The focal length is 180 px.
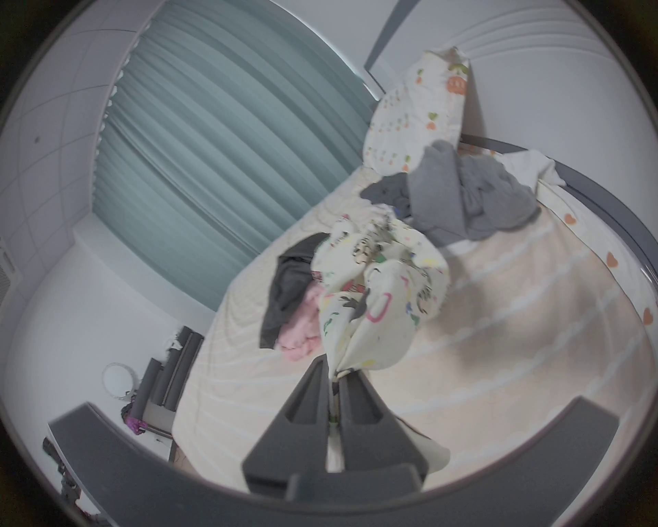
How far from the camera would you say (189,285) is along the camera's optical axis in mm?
2171

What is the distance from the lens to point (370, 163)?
2.389 ft

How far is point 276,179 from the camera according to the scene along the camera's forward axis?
132.1 centimetres

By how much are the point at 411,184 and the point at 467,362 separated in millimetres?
332

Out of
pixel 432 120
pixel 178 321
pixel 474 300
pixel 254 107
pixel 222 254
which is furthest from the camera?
pixel 178 321

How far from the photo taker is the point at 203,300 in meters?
2.364

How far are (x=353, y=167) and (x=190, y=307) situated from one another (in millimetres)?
2913

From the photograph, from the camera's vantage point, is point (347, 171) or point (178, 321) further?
point (178, 321)

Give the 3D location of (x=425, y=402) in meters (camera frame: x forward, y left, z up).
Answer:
(0.175, -0.127, -0.180)

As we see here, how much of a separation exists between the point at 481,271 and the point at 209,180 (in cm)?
182.4

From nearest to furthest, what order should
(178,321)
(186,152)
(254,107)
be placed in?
(254,107) < (186,152) < (178,321)

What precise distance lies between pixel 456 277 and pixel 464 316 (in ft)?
0.239

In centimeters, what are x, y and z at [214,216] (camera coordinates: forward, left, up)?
(150.5, 110.8, 45.8)

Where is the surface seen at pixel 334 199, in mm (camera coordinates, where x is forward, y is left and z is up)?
(907, -35, 339)

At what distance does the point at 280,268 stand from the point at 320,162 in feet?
3.666

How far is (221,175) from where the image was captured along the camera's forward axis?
1.270 metres

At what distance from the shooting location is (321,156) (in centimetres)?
121.3

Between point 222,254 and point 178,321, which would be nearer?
point 222,254

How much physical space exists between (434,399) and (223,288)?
2535 mm

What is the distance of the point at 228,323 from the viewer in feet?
3.140

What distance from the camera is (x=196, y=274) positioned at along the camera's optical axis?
2.018m

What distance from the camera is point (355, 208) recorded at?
65.4 cm

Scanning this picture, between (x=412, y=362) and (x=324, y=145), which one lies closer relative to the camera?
(x=412, y=362)
